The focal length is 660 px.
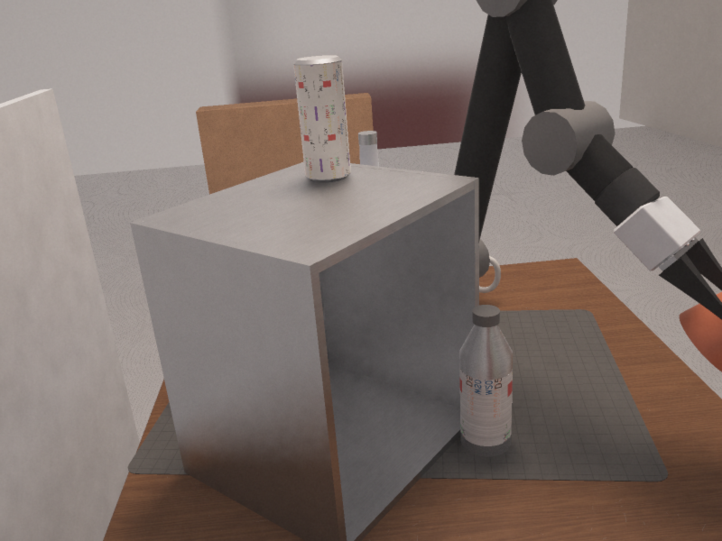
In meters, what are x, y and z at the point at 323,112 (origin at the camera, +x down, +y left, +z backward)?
(-0.172, 0.041, -0.717)

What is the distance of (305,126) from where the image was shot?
2.396 ft

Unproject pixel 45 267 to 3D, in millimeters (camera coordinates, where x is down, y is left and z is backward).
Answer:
(-5, 488, -1023)

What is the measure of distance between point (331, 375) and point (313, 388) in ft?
1.211

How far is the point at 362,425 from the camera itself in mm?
827

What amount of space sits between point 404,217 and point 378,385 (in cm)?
35.6

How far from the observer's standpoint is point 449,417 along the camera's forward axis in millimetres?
830

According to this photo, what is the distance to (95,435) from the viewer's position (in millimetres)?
1158

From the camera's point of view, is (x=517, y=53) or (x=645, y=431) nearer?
(x=517, y=53)

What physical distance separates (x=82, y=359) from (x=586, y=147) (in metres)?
0.887

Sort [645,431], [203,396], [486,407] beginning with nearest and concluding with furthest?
[203,396] → [486,407] → [645,431]

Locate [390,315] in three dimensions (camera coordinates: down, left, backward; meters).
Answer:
(0.058, -0.038, -0.863)

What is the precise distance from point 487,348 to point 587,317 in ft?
1.343

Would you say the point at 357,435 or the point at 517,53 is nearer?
the point at 517,53

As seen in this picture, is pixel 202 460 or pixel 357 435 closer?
pixel 202 460

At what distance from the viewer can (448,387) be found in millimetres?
845

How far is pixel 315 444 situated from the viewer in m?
0.601

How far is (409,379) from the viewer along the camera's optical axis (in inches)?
34.77

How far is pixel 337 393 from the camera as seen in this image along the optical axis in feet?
2.942

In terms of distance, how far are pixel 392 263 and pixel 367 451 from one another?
0.230 meters

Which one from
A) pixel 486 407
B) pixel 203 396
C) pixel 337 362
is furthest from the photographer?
pixel 337 362

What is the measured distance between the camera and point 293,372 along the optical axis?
0.584 metres

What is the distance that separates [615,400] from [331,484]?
43.2 centimetres
